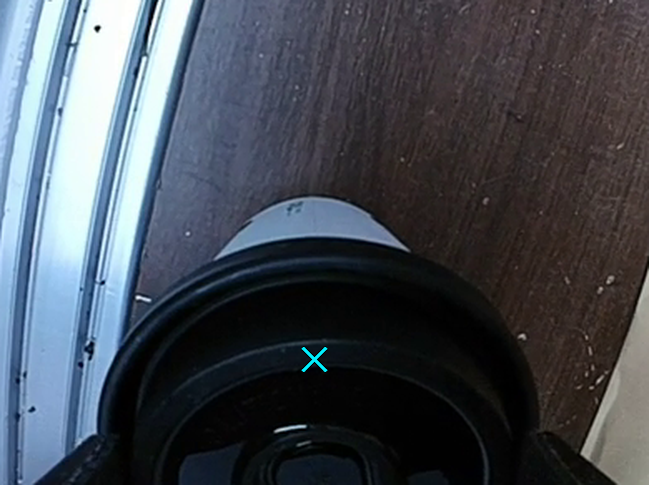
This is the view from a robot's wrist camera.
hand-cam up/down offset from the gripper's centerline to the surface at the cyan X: 2.8 centimeters up
